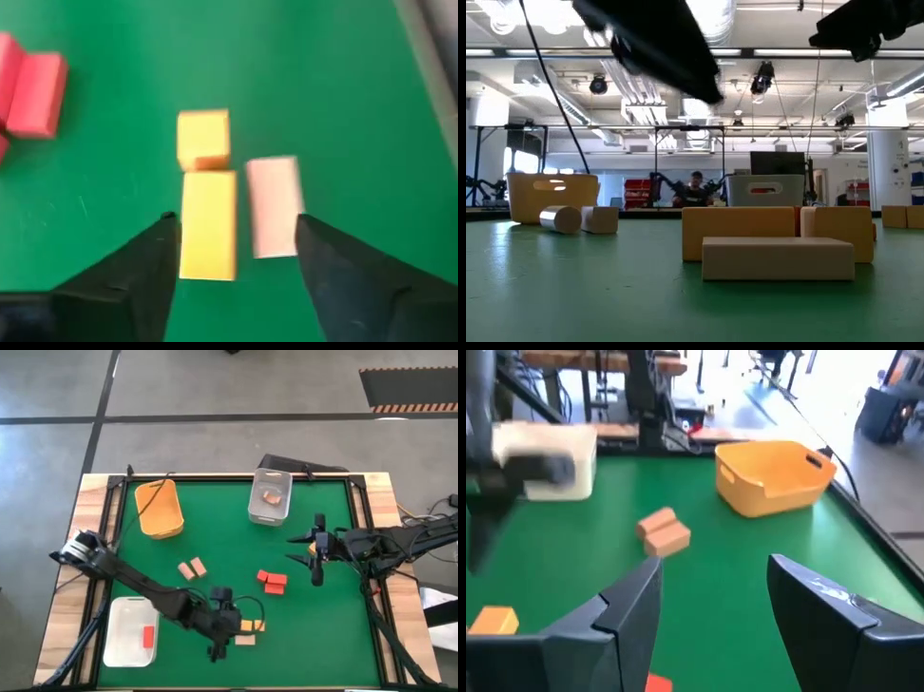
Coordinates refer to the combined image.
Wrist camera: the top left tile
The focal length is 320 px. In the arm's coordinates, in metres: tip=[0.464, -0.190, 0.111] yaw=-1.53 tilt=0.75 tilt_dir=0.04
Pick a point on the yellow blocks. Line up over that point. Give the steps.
Yellow blocks: pixel (207, 222)
Going straight down, the gripper lands at: (230, 254)
Offset right in the picture: about -0.011 m
Offset up in the picture: about 0.016 m
Picture right, in the arm's axes = (cos(yaw), sin(yaw)) = (cos(-1.53), sin(-1.53)) = (0.041, -0.999)
Picture up, in the arm's axes = (-sin(yaw), cos(yaw)) = (0.999, 0.041)
Move = offset right * picture right + offset up * picture up = -0.011 * (0.041, -0.999) + 0.016 * (0.999, 0.041) = (0.016, 0.012) m
New position = tip + move = (0.464, -0.190) + (0.016, 0.012) = (0.480, -0.178) m
Length of the move = sqrt(0.016^2 + 0.012^2) = 0.02000 m
Lined up before the move (within 0.02 m)? 0.02000 >= 0.02, so no
